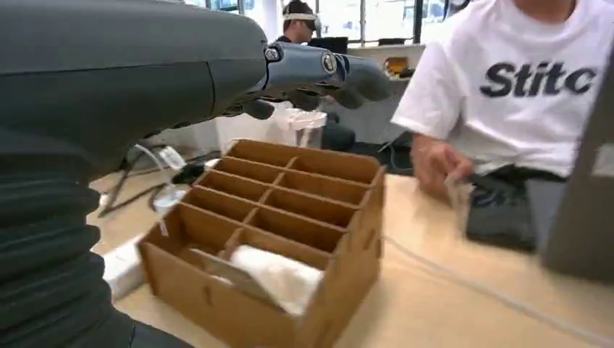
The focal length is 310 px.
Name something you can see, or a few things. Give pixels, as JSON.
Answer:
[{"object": "box", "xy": [339, 246]}]

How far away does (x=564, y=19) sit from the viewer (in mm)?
520
